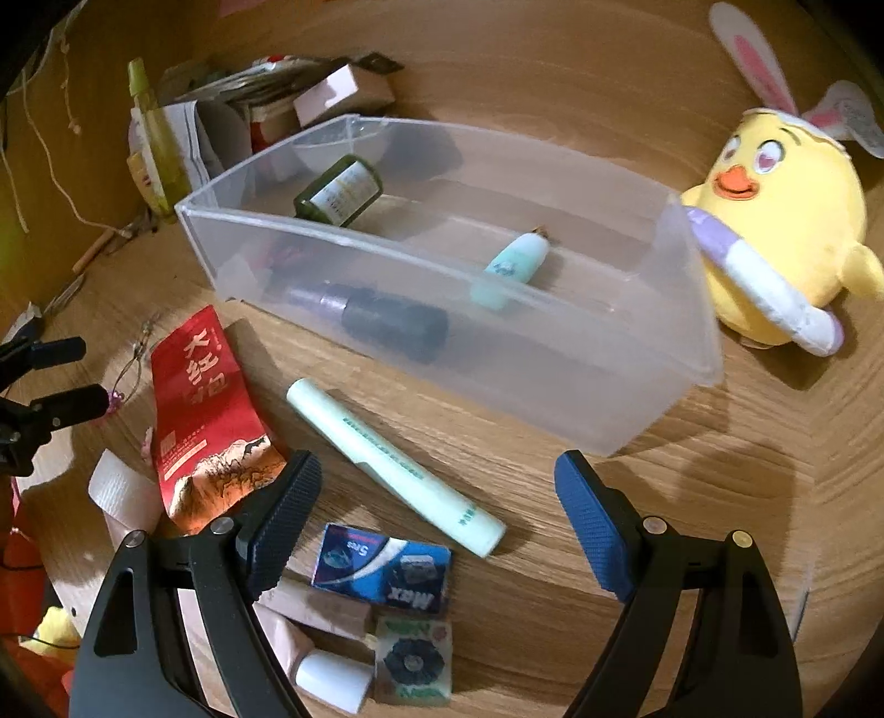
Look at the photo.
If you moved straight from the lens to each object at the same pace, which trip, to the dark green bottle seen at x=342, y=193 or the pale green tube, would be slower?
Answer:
The dark green bottle
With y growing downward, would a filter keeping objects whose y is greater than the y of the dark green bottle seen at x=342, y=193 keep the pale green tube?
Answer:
Yes
